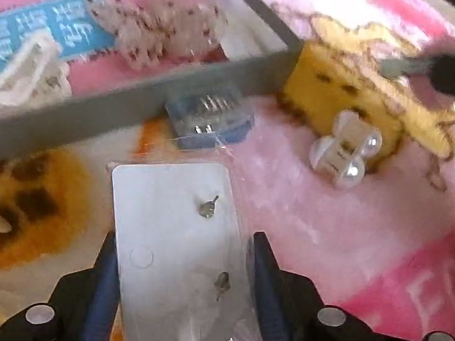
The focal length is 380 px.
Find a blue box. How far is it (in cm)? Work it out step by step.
Pixel: (209, 118)
Edge pixels: (172, 127), (252, 109)
Span in pixels = √((252 - 172)² + (127 - 109)²) = 82 px
Real span ≈ 4.8 cm
Distance = focal length × real span / span in pixels = 380 × 4.8 / 82 = 22.2 cm
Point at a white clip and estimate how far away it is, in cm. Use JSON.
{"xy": [21, 72], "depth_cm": 20.9}
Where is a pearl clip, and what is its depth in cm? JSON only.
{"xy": [345, 149], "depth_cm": 21.4}
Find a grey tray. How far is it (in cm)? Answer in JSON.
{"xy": [61, 137], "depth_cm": 20.7}
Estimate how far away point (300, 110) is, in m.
0.262
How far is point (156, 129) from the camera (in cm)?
22.9
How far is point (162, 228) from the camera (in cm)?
11.5
